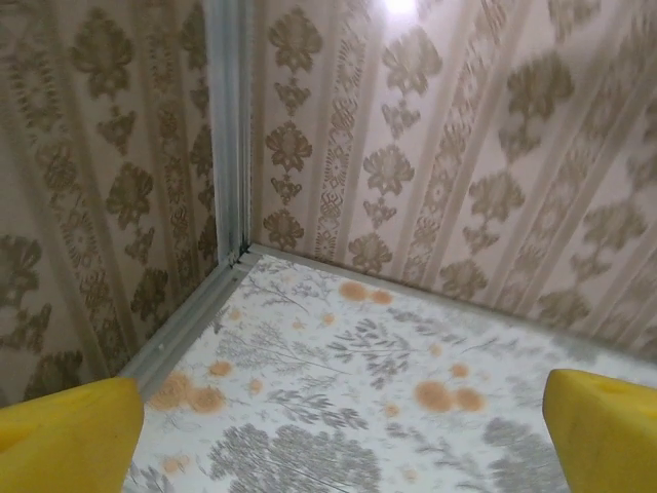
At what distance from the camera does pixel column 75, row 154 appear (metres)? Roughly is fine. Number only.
0.34

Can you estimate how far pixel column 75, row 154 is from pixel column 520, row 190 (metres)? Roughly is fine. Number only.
0.48

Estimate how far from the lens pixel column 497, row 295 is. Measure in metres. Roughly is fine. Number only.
0.58

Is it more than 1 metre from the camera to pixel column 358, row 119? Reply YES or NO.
NO

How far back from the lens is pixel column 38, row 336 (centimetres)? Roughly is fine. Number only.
35

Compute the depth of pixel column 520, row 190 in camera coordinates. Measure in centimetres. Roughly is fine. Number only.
49

